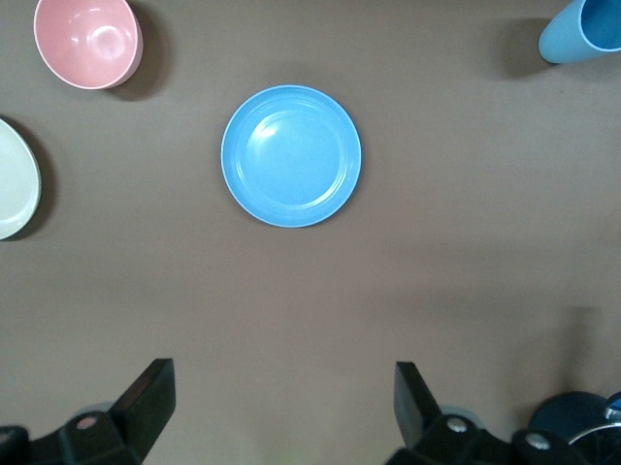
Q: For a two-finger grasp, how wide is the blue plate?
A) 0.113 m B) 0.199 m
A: B
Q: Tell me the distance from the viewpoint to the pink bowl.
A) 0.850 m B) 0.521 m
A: B
